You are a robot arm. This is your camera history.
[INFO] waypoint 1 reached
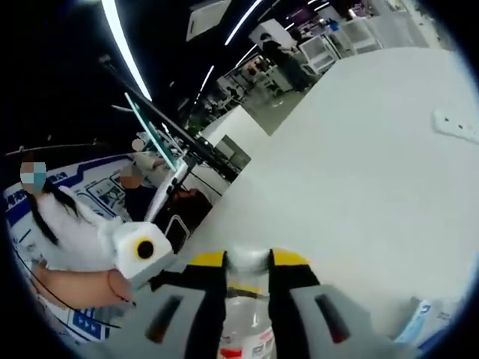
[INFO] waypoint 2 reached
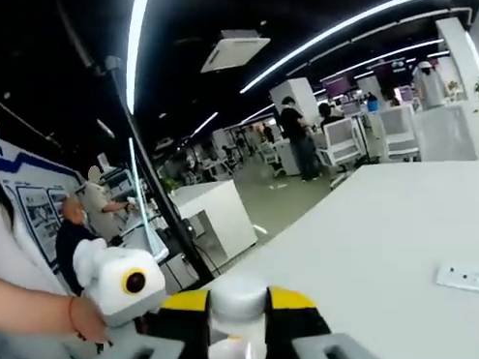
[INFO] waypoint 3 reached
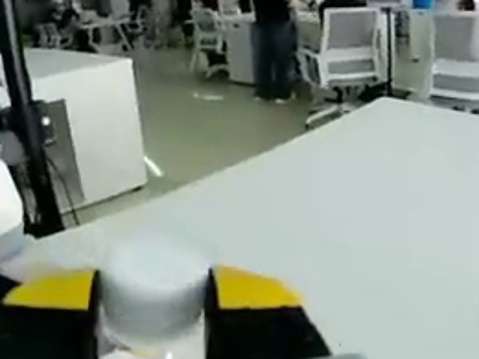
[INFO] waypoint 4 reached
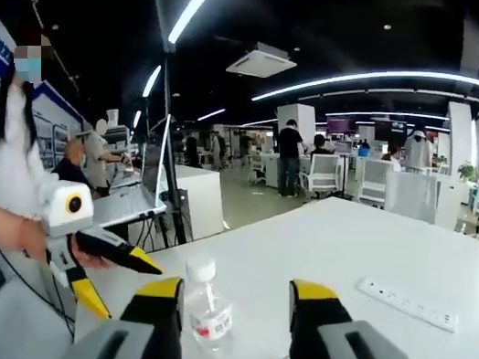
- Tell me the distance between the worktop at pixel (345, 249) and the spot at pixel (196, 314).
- Somewhere around 46.8cm.
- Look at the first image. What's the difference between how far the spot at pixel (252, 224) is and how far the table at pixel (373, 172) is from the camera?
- My estimate is 12.3cm.
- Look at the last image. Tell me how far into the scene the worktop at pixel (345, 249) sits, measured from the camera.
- It's roughly 47.3cm from the lens.
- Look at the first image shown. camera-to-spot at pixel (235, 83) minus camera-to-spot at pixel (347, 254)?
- 443.8cm more distance.
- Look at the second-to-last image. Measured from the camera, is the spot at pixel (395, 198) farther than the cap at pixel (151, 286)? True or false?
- True.
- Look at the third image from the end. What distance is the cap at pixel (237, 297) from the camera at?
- About 9.6cm.
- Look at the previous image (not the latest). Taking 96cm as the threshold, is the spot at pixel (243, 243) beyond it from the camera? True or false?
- False.
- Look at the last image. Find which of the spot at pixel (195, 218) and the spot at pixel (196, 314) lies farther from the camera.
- It would be the spot at pixel (195, 218).
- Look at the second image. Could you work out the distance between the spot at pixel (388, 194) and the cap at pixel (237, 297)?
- Around 61.4cm.
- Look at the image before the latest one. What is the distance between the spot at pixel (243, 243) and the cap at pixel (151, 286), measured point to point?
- ~35.4cm
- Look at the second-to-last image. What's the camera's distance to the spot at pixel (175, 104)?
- 371.9cm.
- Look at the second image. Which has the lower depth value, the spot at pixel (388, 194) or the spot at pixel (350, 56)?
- Looks like the spot at pixel (388, 194).
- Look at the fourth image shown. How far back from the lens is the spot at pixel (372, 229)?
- About 56.8cm.
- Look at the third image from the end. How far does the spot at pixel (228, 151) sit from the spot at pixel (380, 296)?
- Around 521.0cm, point to point.
